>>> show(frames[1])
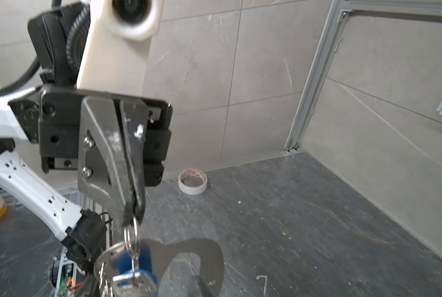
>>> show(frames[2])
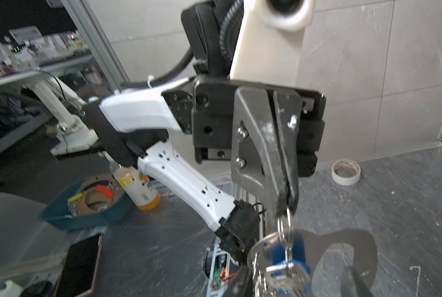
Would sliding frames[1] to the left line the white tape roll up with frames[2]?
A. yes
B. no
B. no
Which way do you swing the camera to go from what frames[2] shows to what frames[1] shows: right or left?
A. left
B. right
B. right
